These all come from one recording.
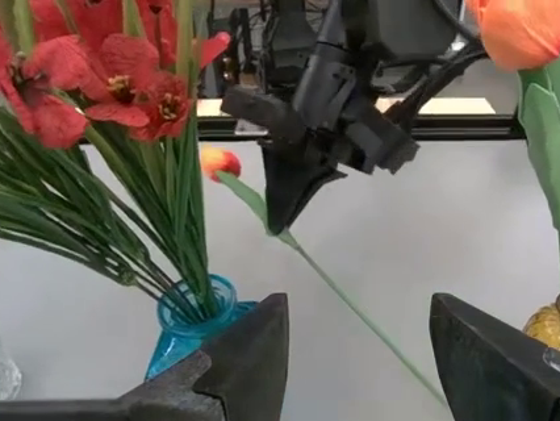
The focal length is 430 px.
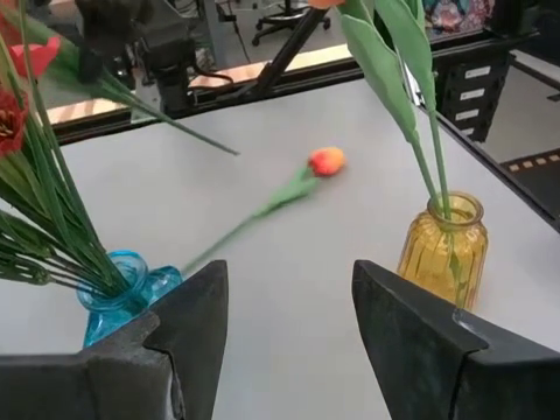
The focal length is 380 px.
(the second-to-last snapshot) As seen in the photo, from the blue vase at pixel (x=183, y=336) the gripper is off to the right.
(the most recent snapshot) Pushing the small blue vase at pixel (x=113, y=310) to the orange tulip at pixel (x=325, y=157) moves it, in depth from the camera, farther
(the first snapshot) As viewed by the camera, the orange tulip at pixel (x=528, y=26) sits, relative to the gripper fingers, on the right.
